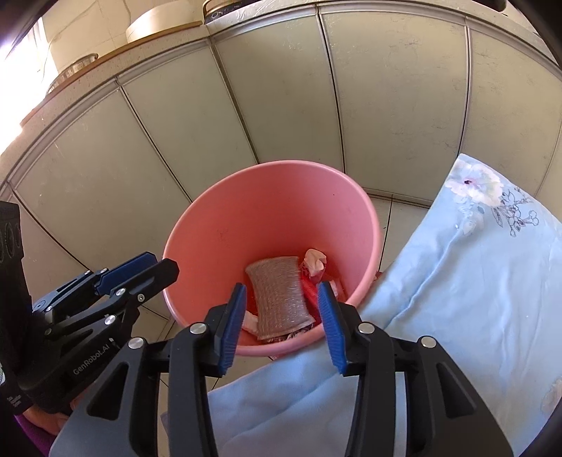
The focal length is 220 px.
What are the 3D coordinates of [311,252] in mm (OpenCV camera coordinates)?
(49, 34, 357)

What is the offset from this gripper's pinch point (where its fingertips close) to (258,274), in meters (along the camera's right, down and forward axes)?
(-0.039, 0.031, 0.211)

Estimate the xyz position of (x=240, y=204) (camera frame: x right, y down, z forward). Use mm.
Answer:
(-58, -38, 293)

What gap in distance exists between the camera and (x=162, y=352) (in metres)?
0.064

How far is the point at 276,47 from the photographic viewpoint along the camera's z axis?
18.47 inches

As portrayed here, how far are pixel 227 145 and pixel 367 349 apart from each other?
796mm

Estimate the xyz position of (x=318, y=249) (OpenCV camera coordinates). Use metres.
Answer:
(0.060, 0.028, 0.352)

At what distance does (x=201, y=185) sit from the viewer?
67.4cm

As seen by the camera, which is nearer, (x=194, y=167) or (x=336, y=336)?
(x=336, y=336)

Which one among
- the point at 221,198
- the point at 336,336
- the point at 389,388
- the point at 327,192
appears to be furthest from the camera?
the point at 221,198

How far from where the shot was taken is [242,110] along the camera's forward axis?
721 mm

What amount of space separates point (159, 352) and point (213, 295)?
0.217 metres

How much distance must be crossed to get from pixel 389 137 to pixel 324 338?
0.647 m

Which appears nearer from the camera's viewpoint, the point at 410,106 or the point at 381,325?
the point at 381,325

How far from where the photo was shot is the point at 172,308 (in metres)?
0.168

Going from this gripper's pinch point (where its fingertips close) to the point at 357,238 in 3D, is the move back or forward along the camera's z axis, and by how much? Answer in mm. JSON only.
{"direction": "forward", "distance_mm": 99}

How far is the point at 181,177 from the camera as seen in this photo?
595mm

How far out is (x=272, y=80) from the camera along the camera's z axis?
0.575m

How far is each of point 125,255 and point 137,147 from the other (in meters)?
0.288

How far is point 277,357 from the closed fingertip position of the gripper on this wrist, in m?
0.055

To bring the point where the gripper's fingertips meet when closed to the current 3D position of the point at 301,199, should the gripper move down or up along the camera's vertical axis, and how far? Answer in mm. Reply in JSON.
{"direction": "up", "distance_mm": 81}

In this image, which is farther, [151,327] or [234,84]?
[234,84]

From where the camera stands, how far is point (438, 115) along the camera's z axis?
1.379 ft

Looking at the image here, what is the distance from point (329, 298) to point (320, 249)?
9.75 inches

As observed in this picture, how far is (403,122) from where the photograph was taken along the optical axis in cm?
50.5

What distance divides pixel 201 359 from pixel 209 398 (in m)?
0.100

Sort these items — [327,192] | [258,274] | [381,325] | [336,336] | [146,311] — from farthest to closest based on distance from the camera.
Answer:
[146,311]
[258,274]
[327,192]
[381,325]
[336,336]
